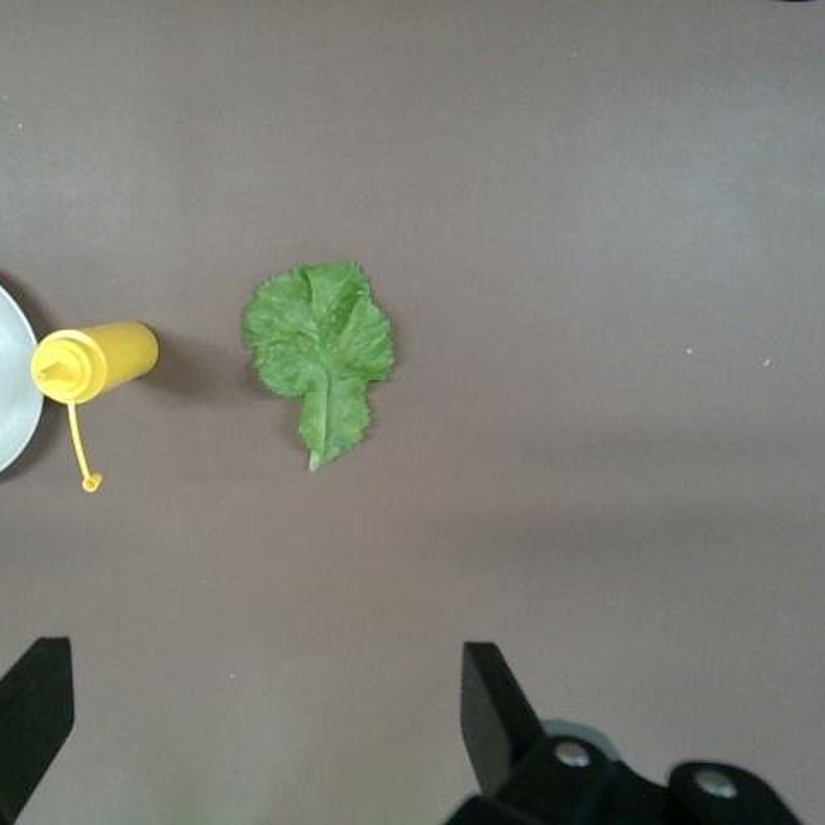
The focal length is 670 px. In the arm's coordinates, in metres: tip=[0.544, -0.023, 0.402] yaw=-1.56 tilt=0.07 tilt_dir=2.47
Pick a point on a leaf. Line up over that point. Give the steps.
Leaf: pixel (318, 336)
Where the gripper would land: (318, 410)
Error right in the picture ≈ 0.001 m
Error up in the picture ≈ 0.059 m
Picture right, in the arm's axes = (cos(yaw), sin(yaw)) = (cos(-1.56), sin(-1.56)) = (0.011, -1.000)
Picture up, in the arm's axes = (-sin(yaw), cos(yaw)) = (1.000, 0.011)
Move = error right · picture right + error up · picture up = 0.001 · (0.011, -1.000) + 0.059 · (1.000, 0.011) = (0.059, 0.000) m
Target = tip + move = (0.544, -0.023) + (0.059, 0.000) = (0.603, -0.023) m
Distance to move = √(0.059² + 0.000²) = 0.059 m
Already lined up (within 0.02 m)? 0.059 ≥ 0.02, so no
